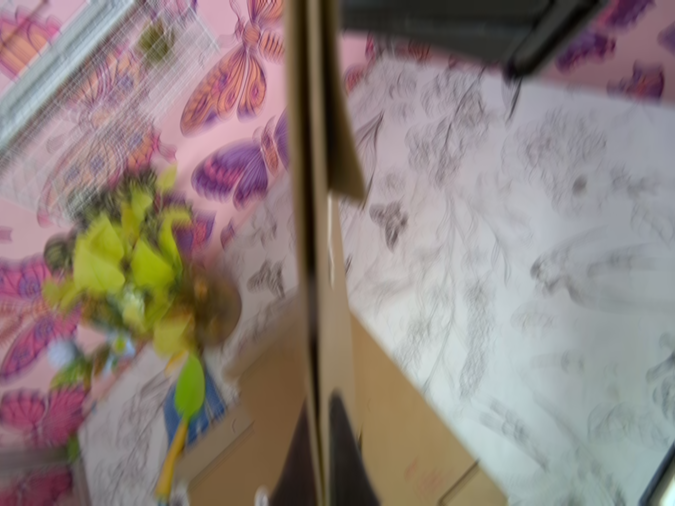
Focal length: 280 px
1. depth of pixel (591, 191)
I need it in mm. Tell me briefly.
In this image, the depth of pixel (591, 191) is roughly 436mm.
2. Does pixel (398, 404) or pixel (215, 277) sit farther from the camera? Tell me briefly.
Comparing how far pixel (398, 404) and pixel (215, 277) are from the camera, the farther is pixel (215, 277).
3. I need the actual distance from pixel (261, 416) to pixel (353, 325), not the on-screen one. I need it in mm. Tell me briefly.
The actual distance between pixel (261, 416) and pixel (353, 325) is close to 207mm.
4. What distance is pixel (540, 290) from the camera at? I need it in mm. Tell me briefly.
In camera coordinates, pixel (540, 290) has a depth of 411mm.
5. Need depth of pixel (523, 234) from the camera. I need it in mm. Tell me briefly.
In this image, the depth of pixel (523, 234) is roughly 447mm.
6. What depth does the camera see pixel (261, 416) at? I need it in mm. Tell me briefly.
The range from the camera to pixel (261, 416) is 471mm.
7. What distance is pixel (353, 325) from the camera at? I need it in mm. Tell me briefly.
In this image, the depth of pixel (353, 325) is roughly 481mm.
